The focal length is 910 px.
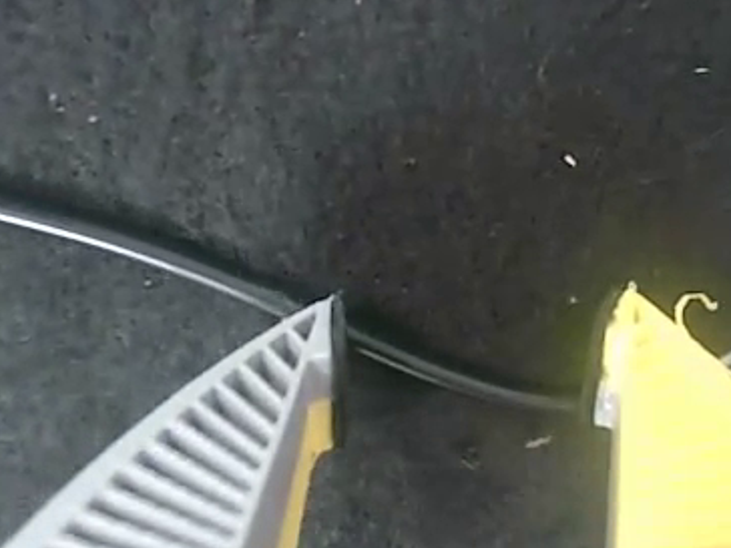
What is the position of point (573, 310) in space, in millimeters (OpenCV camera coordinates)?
(29, 5, 126)

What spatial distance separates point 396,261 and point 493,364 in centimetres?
2.0

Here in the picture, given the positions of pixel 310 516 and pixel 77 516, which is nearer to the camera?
pixel 77 516

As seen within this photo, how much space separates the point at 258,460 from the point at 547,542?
0.195 feet

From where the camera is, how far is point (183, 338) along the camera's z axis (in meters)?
0.13

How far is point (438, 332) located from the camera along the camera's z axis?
0.420ft

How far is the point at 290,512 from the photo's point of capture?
101 mm

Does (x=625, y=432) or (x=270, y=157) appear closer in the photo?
(x=625, y=432)

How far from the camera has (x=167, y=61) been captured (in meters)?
0.12

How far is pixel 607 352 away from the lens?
0.11 metres

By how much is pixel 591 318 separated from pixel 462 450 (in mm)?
27

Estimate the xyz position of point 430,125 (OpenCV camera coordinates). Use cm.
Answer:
(0.9, -2.0, 12.0)

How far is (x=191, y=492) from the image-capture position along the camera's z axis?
9.2cm

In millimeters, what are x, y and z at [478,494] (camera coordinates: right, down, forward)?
(17, 32, 135)

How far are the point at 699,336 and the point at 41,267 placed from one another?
0.296ft

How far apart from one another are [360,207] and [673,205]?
0.139 feet

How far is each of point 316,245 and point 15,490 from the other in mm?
55

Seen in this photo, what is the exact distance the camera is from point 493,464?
0.13 m

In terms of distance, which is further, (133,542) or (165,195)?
(165,195)

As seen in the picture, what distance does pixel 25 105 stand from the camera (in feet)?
0.39

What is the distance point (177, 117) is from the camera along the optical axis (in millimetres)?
120
